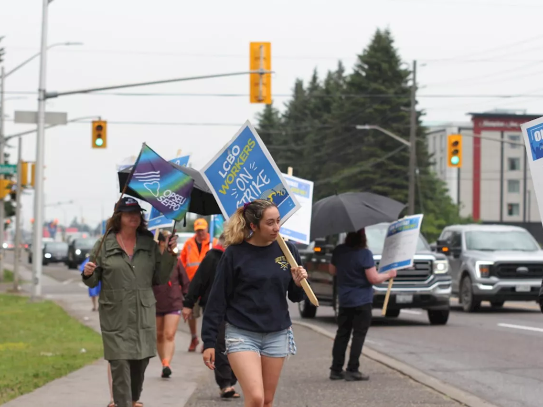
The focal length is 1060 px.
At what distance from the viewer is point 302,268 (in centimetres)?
666

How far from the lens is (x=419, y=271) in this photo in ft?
67.5

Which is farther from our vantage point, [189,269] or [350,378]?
[189,269]

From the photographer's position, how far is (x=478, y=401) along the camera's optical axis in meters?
9.80

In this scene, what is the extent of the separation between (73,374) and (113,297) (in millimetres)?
4150

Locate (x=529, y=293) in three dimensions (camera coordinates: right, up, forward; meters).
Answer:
(5.84, -2.03, 24.00)

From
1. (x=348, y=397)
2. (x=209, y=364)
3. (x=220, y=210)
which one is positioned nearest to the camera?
(x=209, y=364)

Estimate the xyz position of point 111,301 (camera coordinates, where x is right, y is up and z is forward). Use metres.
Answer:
(-1.21, -0.74, 7.97)

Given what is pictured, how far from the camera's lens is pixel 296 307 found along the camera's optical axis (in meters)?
29.1

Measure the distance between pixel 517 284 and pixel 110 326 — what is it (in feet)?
57.2

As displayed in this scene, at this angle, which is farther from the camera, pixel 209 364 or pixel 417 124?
pixel 417 124

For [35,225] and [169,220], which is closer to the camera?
[169,220]

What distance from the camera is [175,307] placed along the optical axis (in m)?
12.2

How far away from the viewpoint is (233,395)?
407 inches

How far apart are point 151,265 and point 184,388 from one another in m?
3.19

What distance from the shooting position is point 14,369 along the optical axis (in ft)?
41.0

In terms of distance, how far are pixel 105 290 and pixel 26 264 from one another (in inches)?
2645

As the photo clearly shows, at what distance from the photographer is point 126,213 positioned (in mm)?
8079

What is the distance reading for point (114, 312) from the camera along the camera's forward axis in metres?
7.95

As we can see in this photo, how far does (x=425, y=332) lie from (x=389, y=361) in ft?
18.8

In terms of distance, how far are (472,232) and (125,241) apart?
18.9m

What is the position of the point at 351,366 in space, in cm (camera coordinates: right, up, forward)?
(87, -177, 1150)

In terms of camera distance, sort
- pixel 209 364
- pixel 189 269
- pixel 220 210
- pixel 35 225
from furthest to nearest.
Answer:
1. pixel 35 225
2. pixel 189 269
3. pixel 220 210
4. pixel 209 364
